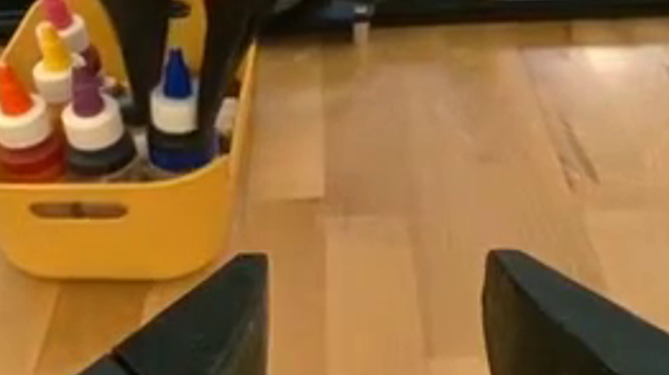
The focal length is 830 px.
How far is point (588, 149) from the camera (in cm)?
49.7
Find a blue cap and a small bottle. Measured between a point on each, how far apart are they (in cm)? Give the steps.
Blue cap: at (174, 85), depth ≈ 39.1 cm
Small bottle: at (21, 123), depth ≈ 39.2 cm
Gap in the image plane ≈ 7.5 cm
Depth gap = 39.2 - 39.1 = 0.1 cm
Straight-line distance = √(gap in the image plane² + depth gap²) = √(7.5² + 0.1²) = 7.5 cm
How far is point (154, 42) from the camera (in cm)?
38.6
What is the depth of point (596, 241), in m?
0.44
